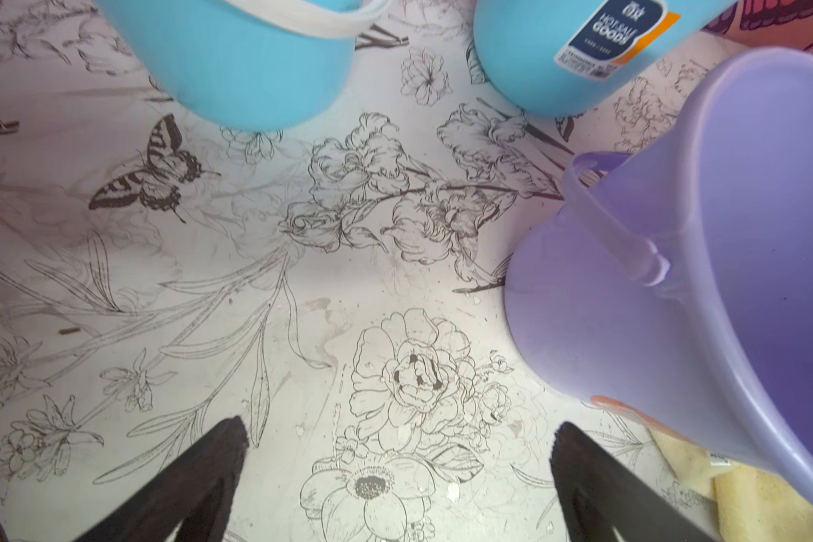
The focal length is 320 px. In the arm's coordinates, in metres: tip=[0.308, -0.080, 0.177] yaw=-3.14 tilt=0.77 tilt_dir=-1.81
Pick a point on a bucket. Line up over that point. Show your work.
Bucket: pixel (686, 291)
Where the gripper would land: (351, 388)
Gap right in the picture ≈ 0.109 m
Gap up in the picture ≈ 0.044 m
Picture right, in the arm's axes = (cos(yaw), sin(yaw)) = (cos(-3.14), sin(-3.14)) = (-1.000, -0.002)
Picture up, in the arm's axes = (-sin(yaw), cos(yaw)) = (0.002, -1.000)
Move = gap right × picture right + gap up × picture up = 0.109 × (-1.000, -0.002) + 0.044 × (0.002, -1.000) = (-0.109, -0.044) m
New position = tip + move = (0.308, -0.080) + (-0.109, -0.044) = (0.199, -0.124) m
Length of the move = √((-0.109)² + (-0.044)²) = 0.118 m
Lined up to begin with (within 0.02 m)? 0.118 ≥ 0.02, so no
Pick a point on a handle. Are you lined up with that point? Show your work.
Handle: pixel (645, 266)
Where the gripper would land: (351, 388)
Gap right in the picture ≈ 0.097 m
Gap up in the picture ≈ 0.054 m
Picture right, in the arm's axes = (cos(yaw), sin(yaw)) = (cos(-3.14), sin(-3.14)) = (-1.000, -0.002)
Picture up, in the arm's axes = (-sin(yaw), cos(yaw)) = (0.002, -1.000)
Move = gap right × picture right + gap up × picture up = 0.097 × (-1.000, -0.002) + 0.054 × (0.002, -1.000) = (-0.097, -0.054) m
New position = tip + move = (0.308, -0.080) + (-0.097, -0.054) = (0.211, -0.134) m
Length of the move = √((-0.097)² + (-0.054)²) = 0.111 m
Lined up (within 0.02 m)? 0.111 ≥ 0.02, so no
